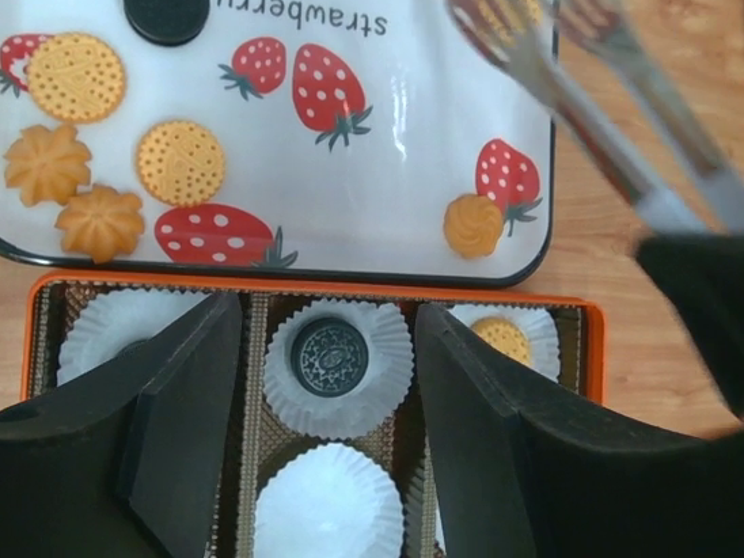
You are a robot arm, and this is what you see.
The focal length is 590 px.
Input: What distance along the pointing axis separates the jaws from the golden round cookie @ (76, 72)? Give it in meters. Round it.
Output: ~0.18 meters
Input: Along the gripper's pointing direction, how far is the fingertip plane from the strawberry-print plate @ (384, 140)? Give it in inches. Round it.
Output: ~8 inches
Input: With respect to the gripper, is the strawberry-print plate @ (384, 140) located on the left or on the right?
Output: right
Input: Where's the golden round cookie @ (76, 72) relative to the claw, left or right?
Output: left
